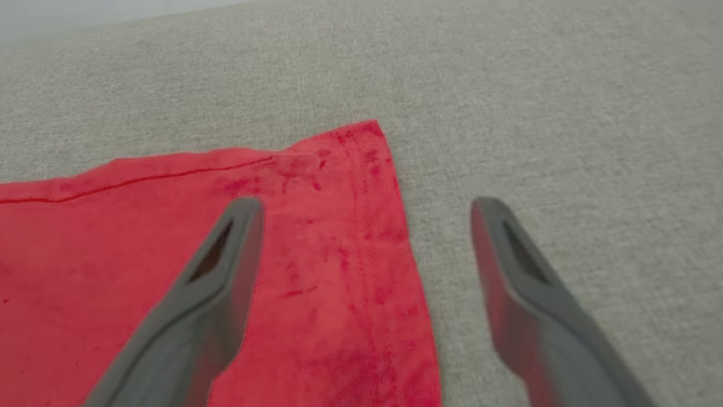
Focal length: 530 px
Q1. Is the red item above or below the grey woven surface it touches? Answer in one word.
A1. Above

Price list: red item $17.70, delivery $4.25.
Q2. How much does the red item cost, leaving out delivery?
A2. The red item costs $17.70.

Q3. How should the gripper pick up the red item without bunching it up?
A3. Pinch it lightly by its corner and lift it slowly.

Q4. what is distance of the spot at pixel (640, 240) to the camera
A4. About 17.5cm.

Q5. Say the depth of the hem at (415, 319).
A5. About 15.8cm.

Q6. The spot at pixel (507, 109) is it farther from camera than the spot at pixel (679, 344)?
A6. Yes.

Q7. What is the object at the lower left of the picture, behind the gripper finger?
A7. It is a piece of red cloth with stitched edges.

